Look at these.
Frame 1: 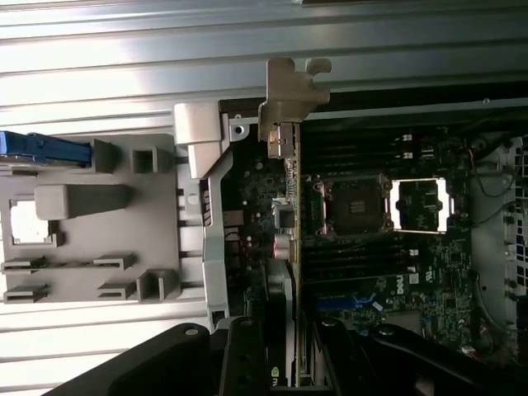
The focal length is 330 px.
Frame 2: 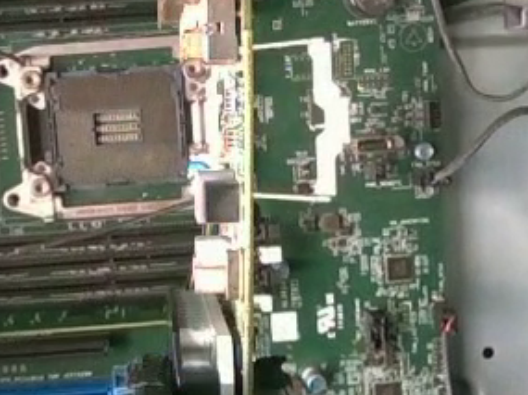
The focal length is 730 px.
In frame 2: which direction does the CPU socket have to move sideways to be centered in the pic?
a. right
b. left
a. right
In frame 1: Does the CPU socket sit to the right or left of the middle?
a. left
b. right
b. right
